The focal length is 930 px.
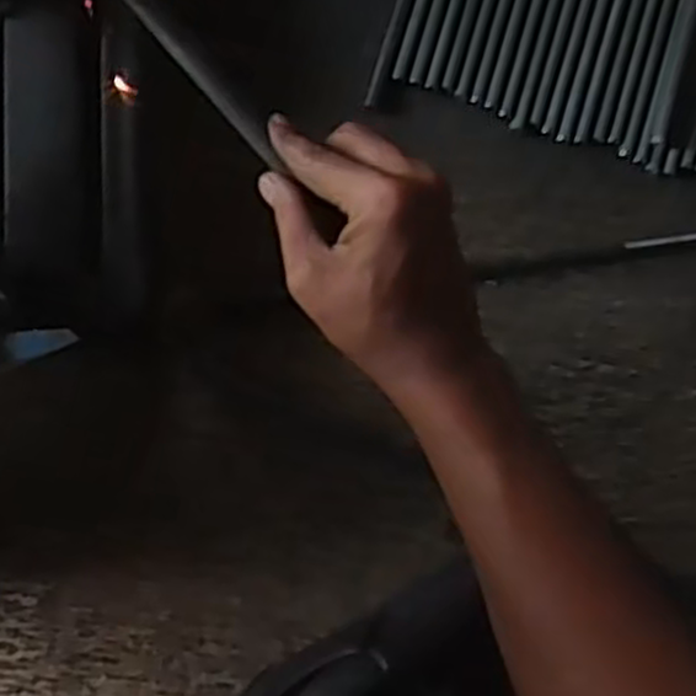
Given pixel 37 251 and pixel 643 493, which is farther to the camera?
pixel 643 493

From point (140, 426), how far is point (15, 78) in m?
0.243

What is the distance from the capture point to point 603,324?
71.4cm

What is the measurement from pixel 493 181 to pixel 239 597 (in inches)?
14.02

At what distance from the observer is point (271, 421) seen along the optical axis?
2.127 ft

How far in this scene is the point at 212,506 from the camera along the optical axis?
25.58 inches

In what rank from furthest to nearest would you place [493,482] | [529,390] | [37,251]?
1. [529,390]
2. [37,251]
3. [493,482]

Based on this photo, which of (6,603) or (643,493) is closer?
(6,603)

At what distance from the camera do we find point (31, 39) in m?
0.591

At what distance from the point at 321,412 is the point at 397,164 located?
282 millimetres

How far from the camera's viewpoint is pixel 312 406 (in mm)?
648

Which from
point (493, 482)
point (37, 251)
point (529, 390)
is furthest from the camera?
point (529, 390)

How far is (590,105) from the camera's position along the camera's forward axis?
715 mm

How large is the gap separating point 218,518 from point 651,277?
372 mm

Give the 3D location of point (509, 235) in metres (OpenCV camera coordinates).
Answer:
(0.120, -0.084, 0.701)

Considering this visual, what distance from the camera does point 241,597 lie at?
64.9cm

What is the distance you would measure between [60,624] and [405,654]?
23.9 centimetres

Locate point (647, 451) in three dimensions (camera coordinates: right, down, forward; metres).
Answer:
(0.224, 0.078, 0.703)

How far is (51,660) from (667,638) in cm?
44.3

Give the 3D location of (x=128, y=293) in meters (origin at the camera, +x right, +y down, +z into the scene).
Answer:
(-0.143, -0.036, 0.606)

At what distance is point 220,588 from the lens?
64.8cm

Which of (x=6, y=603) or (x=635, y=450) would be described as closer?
(x=6, y=603)

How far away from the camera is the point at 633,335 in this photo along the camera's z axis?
719mm
